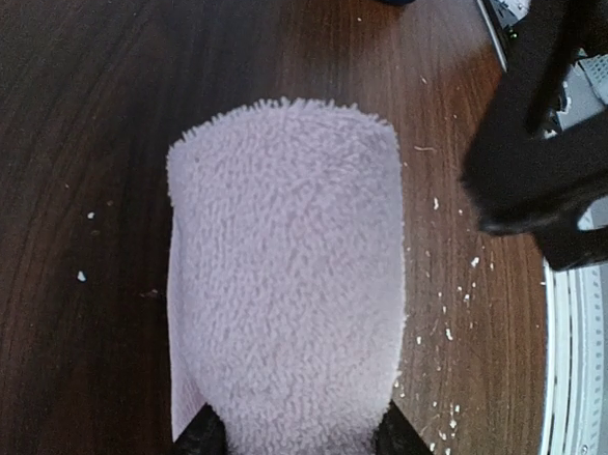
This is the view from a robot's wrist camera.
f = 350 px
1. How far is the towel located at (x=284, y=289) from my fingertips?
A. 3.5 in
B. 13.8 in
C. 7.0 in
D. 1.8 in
D
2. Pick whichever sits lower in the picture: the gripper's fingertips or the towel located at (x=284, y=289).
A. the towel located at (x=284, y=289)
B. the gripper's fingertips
B
